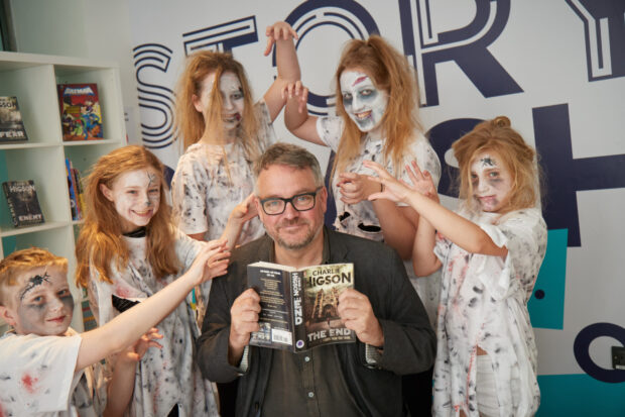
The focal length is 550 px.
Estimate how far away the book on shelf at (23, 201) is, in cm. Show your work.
Endpoints: (17, 180), (30, 226)
True size: about 31.7 cm
Apparent size = sqrt((30 - 17)^2 + (226 - 180)^2) = 48 px
Depth = focal length * true size / apparent size = 550 * 31.7 / 48 = 363.2 cm
